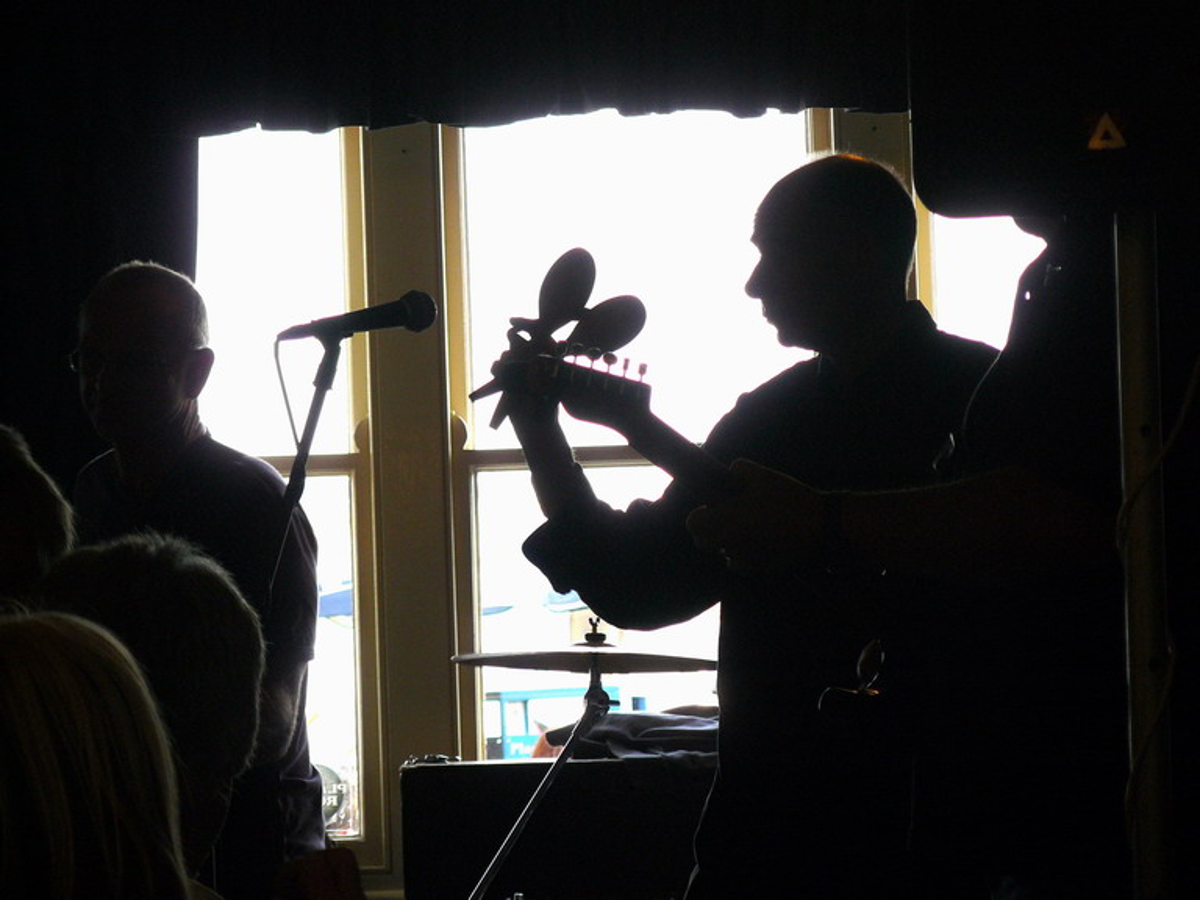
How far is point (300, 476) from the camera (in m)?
4.653
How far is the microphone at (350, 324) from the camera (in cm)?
465.2
